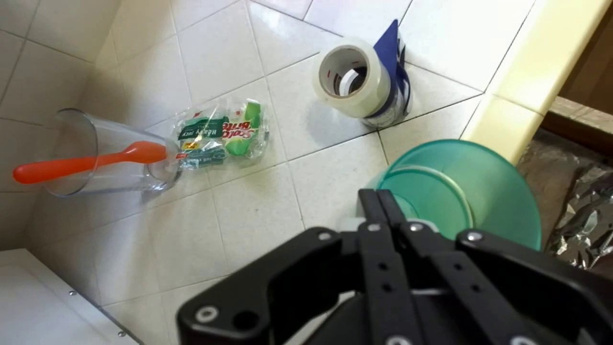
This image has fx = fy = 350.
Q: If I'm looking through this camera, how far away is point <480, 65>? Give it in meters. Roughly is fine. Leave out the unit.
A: 0.34
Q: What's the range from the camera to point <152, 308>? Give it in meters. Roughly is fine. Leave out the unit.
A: 0.46
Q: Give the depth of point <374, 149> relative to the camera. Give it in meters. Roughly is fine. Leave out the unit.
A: 0.37
